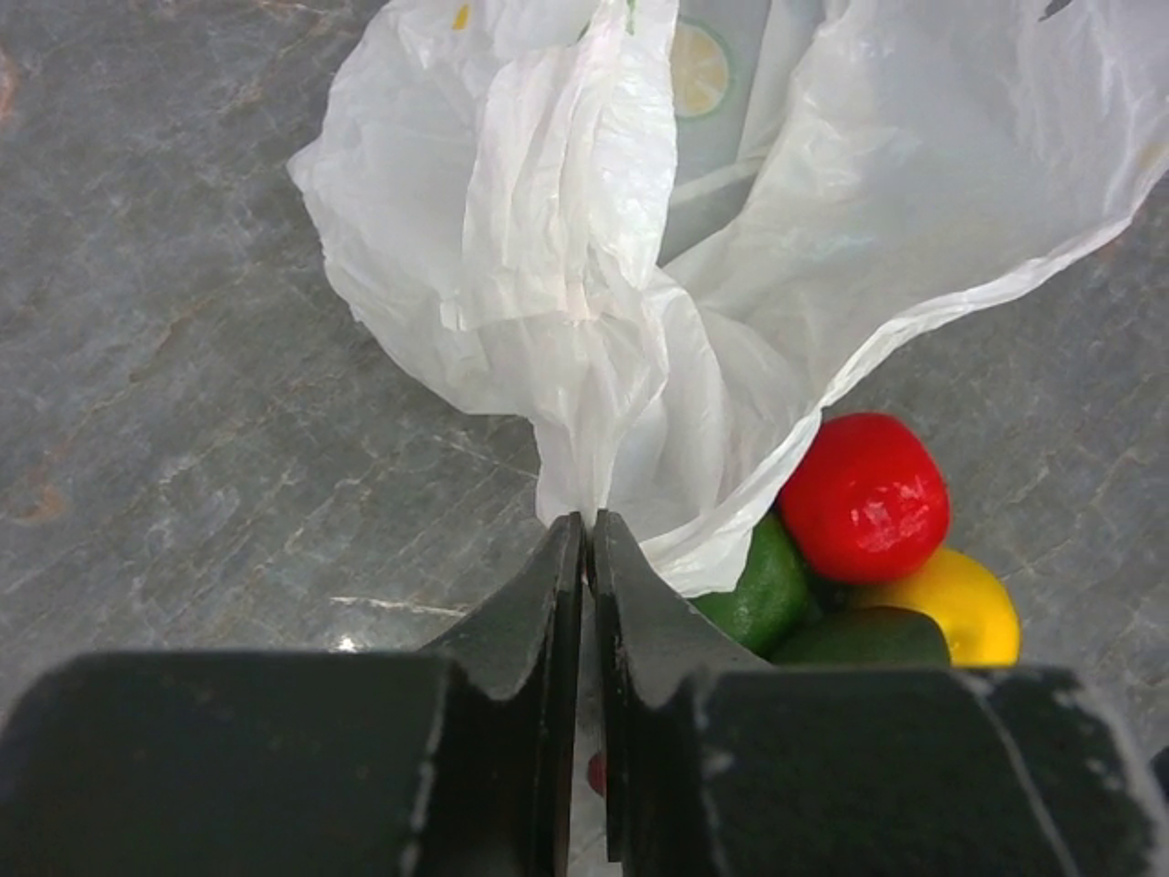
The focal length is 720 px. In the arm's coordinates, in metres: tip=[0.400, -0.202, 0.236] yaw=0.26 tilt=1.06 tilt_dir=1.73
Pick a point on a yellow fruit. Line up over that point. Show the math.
Yellow fruit: at (952, 589)
Going straight down, the gripper lands at: (517, 551)
Error right in the picture ≈ 0.191 m
Error up in the picture ≈ -0.020 m
Picture right, in the arm's axes = (cos(yaw), sin(yaw)) = (cos(0.26), sin(0.26)) = (0.966, 0.257)
Picture up, in the arm's axes = (-sin(yaw), cos(yaw)) = (-0.257, 0.966)
Move = error right · picture right + error up · picture up = 0.191 · (0.966, 0.257) + (-0.020) · (-0.257, 0.966) = (0.190, 0.030) m
Goal = tip + move = (0.400, -0.202) + (0.190, 0.030) = (0.590, -0.172) m
Distance to move = √(0.190² + 0.030²) = 0.192 m
Lined up to begin with (within 0.02 m)? 0.192 ≥ 0.02, so no
